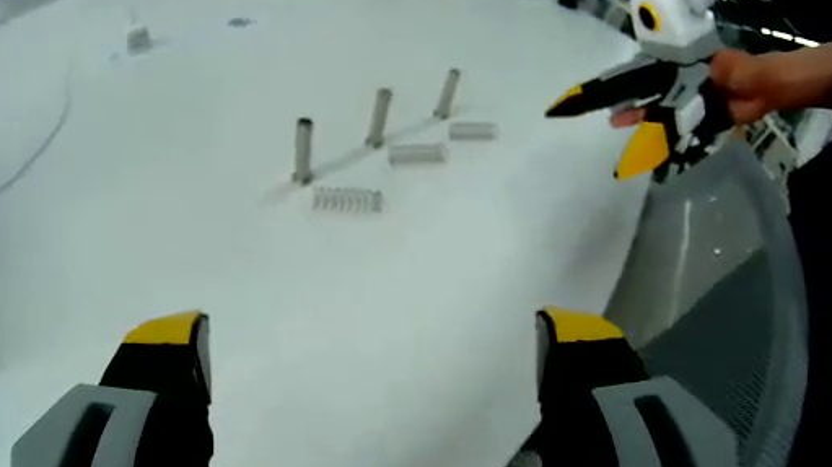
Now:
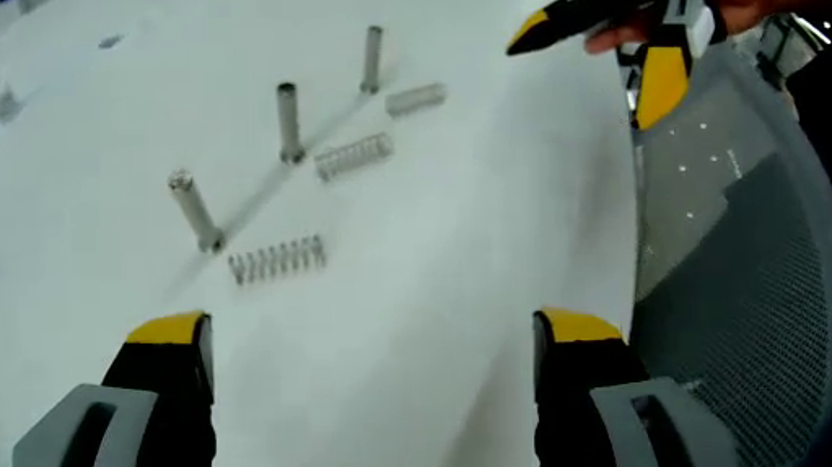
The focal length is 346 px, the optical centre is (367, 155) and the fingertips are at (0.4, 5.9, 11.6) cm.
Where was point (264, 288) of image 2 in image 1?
[332, 217]
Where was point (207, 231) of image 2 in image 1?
[303, 168]
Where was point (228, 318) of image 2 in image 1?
[300, 230]
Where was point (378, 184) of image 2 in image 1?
[430, 180]
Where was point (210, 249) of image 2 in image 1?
[300, 182]
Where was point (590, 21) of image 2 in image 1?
[615, 100]
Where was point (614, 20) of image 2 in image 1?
[636, 101]
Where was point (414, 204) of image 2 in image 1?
[451, 198]
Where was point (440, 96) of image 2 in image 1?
[492, 134]
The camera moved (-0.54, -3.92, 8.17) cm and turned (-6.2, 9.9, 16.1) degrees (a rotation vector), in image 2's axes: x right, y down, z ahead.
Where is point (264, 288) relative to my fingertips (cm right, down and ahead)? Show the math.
Same point in image 1: (332, 217)
Lens distortion: too large to triangulate
Depth by eye: about 16.5 cm
Right of the camera: about -5.3 cm
Down from the camera: about 6.9 cm
From the fingertips = (right, down, depth) - fingertips = (-5.3, 6.9, 16.5) - (0.4, 5.9, 11.6) = (-5.7, 1.0, 4.9) cm
Between the fingers? no
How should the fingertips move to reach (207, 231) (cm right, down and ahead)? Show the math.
Same point in image 1: (303, 168)
Lens distortion: too large to triangulate
Depth by eye: about 16.2 cm
Right of the camera: about -8.2 cm
Down from the camera: about 3.9 cm
From the fingertips = (right, down, depth) - fingertips = (-8.2, 3.9, 16.2) - (0.4, 5.9, 11.6) = (-8.6, -2.0, 4.6) cm
Between the fingers? no
